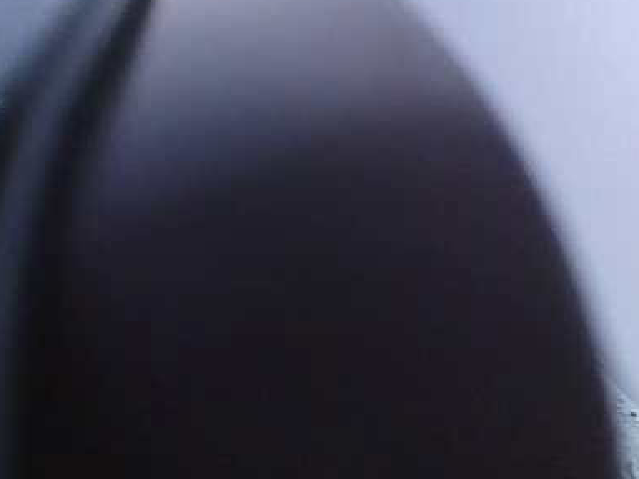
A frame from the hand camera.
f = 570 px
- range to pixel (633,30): 473 mm
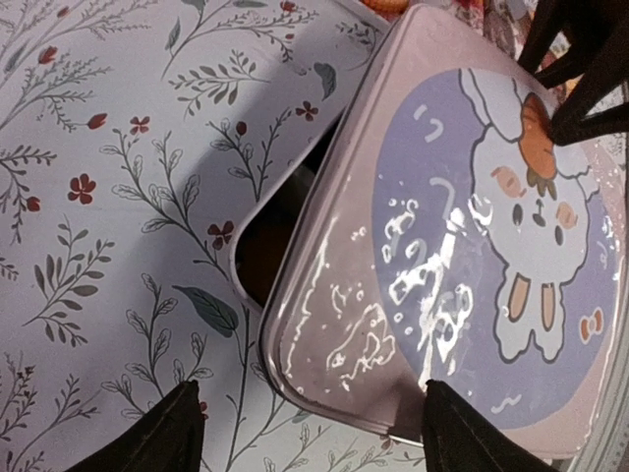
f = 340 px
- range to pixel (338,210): 102 mm
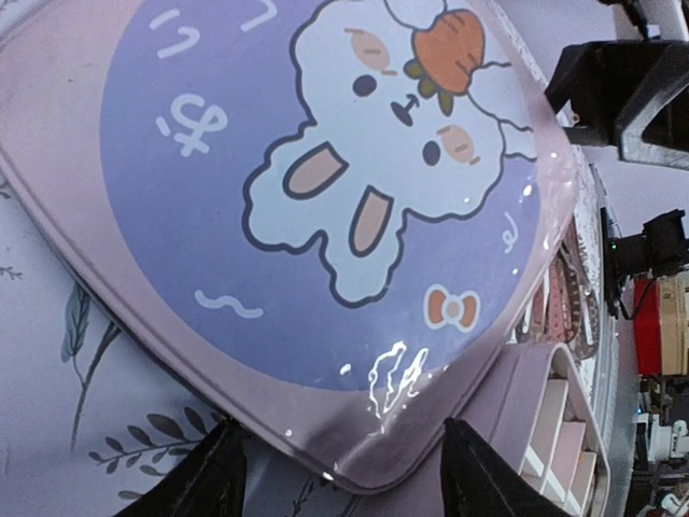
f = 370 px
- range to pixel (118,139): 78 mm
